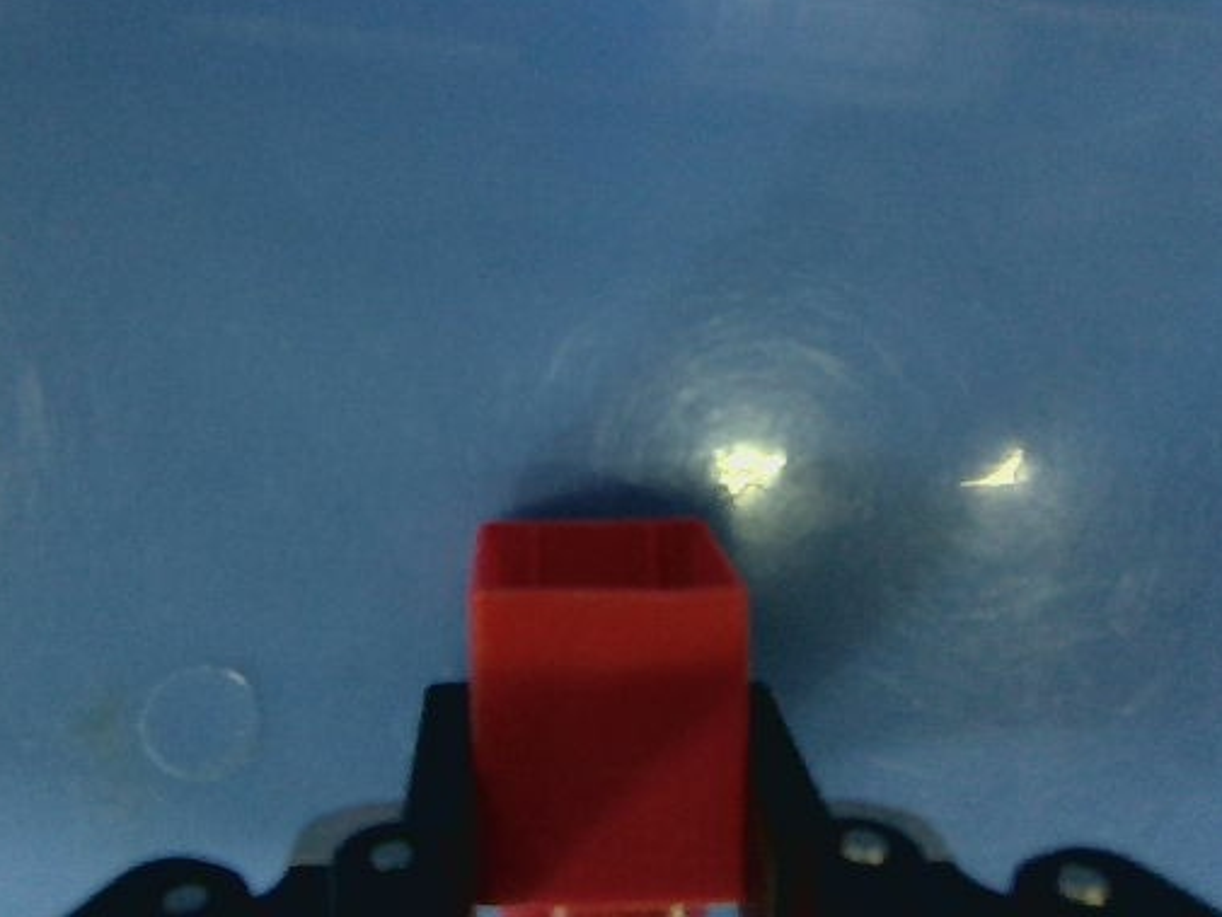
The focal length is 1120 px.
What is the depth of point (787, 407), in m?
0.163
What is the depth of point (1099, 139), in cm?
16.5
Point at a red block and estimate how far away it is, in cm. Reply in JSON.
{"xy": [608, 625], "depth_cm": 12.9}
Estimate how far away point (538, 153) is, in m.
0.154
